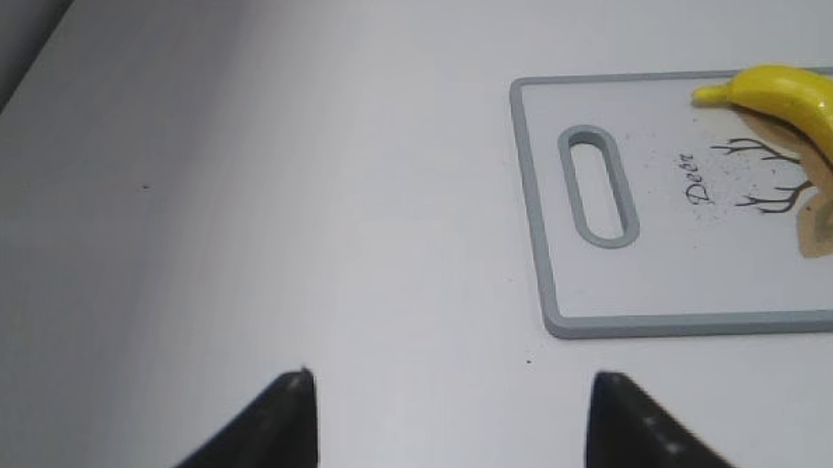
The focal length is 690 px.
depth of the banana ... 46.3 centimeters
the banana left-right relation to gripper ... right
